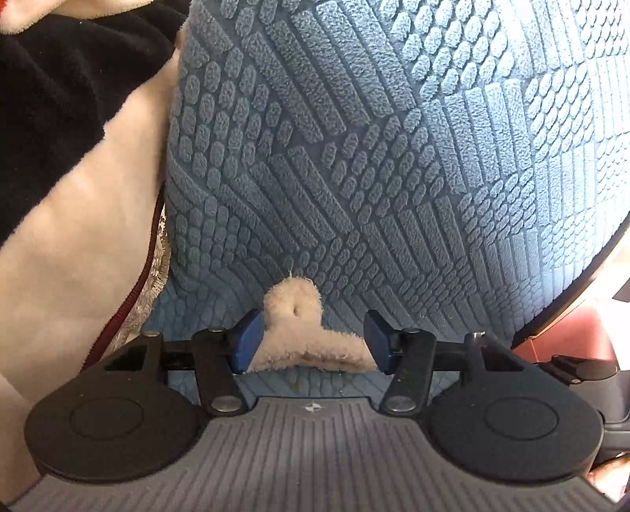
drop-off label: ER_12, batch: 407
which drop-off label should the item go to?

ER_12

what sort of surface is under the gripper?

it's a blue fabric with a raised, textured pattern.

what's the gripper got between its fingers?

a fuzzy beige item

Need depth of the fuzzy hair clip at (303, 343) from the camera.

17.2 cm

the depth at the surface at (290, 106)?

12.6 cm

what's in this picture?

a gripper with blue-tipped fingers is around a fuzzy beige item on a textured blue fabric, with a cream and black plush fabric on the left.

